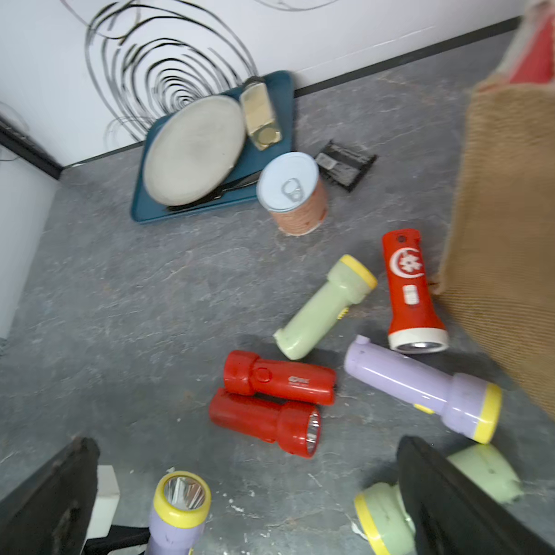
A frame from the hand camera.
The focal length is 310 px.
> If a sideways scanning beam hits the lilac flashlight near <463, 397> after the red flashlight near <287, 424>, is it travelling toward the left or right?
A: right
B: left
A: right
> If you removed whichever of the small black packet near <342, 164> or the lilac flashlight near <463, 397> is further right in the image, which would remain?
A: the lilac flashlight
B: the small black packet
B: the small black packet
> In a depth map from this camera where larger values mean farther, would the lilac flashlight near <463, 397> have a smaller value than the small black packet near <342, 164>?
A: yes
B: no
A: yes
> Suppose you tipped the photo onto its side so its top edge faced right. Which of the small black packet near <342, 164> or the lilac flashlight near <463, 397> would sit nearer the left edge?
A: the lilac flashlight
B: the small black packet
A: the lilac flashlight
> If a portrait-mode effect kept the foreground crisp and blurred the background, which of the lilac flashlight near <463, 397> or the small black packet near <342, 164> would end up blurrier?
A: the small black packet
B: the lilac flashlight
A: the small black packet
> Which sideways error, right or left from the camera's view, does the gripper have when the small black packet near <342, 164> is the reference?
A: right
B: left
B: left
